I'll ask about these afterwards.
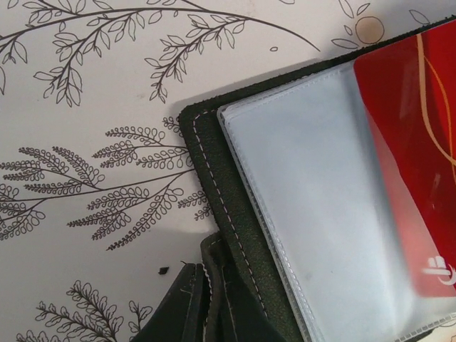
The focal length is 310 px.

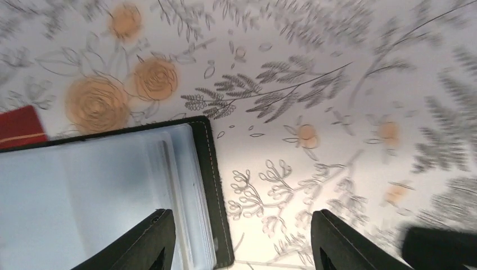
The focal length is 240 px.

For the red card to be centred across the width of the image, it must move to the right.
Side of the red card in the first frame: right.
